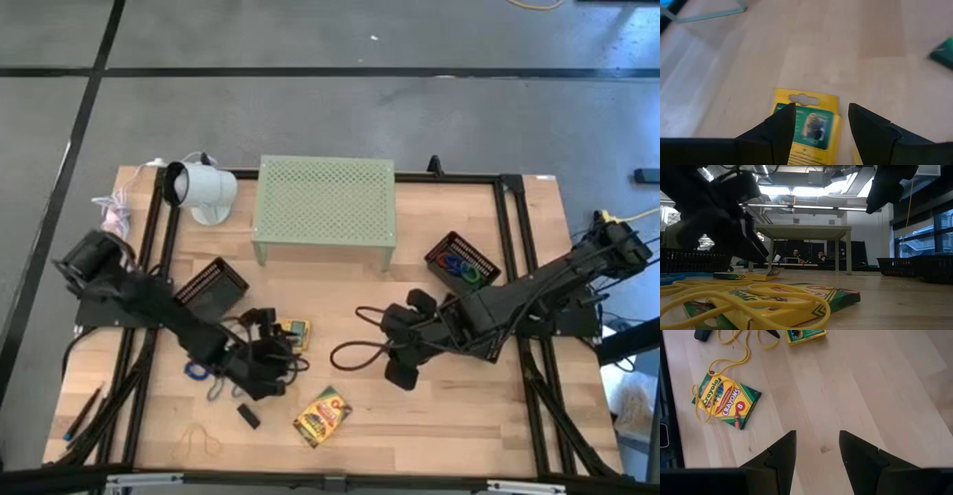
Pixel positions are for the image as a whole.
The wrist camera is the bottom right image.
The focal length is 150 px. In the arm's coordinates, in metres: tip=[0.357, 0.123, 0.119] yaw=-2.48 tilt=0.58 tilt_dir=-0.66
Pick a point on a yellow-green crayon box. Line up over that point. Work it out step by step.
Yellow-green crayon box: pixel (726, 399)
Going straight down, the gripper lands at: (825, 439)
Offset right in the image ≈ -0.169 m
Offset up in the image ≈ 0.067 m
Image right, in the arm's axes = (cos(yaw), sin(yaw)) = (cos(-2.48), sin(-2.48)) = (-0.789, -0.614)
Image up, in the arm's axes = (-sin(yaw), cos(yaw)) = (0.614, -0.789)
Move = offset right · image right + offset up · image up = -0.169 · (-0.789, -0.614) + 0.067 · (0.614, -0.789) = (0.174, 0.051) m
Target = tip + move = (0.357, 0.123) + (0.174, 0.051) = (0.531, 0.174) m
Distance to move = √(0.174² + 0.051²) = 0.181 m
Lined up before the move (within 0.02 m)? 0.181 ≥ 0.02, so no
